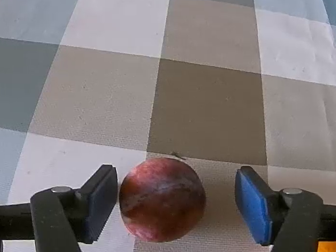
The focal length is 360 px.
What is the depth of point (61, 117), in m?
0.186
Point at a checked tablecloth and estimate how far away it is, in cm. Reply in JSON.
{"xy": [125, 27], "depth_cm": 23.2}
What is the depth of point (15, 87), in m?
0.193
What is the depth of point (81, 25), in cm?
22.9
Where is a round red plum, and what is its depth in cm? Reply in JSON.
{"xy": [161, 200], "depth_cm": 13.0}
